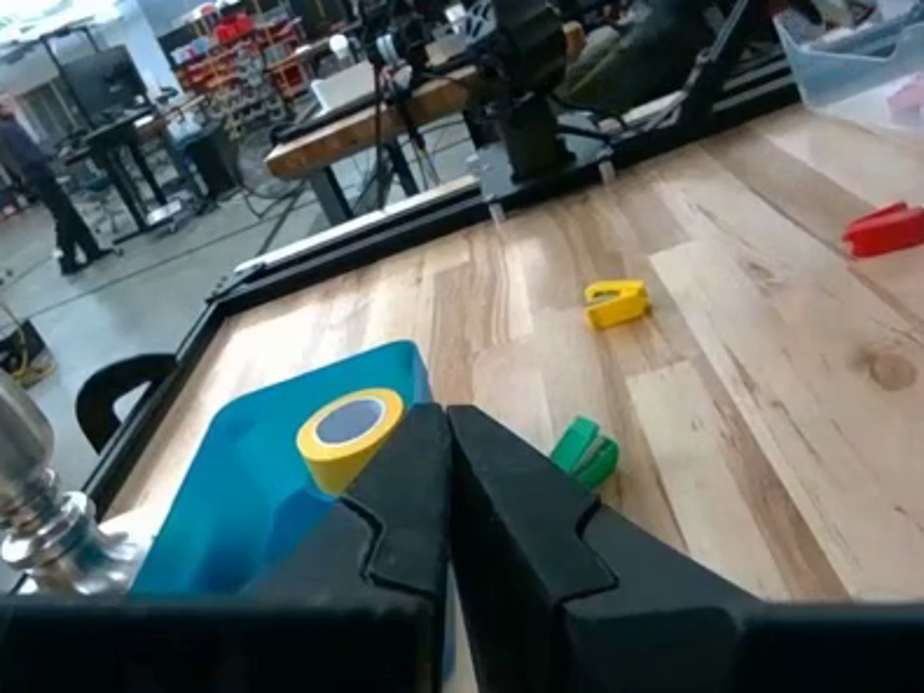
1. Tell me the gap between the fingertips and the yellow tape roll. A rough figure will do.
I estimate 30 centimeters.
